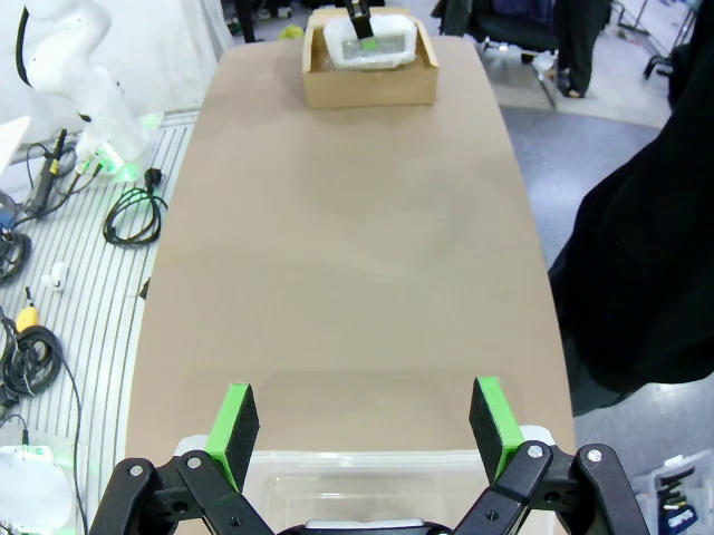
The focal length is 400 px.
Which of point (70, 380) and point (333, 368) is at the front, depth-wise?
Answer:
Point (333, 368) is nearer.
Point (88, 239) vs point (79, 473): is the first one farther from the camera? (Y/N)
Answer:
Y
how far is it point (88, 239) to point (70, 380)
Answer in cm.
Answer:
About 32.3 cm, straight-line.
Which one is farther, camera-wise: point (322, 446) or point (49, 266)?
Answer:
Point (49, 266) is deeper.
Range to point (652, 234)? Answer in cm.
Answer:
Maybe 44.8 cm.
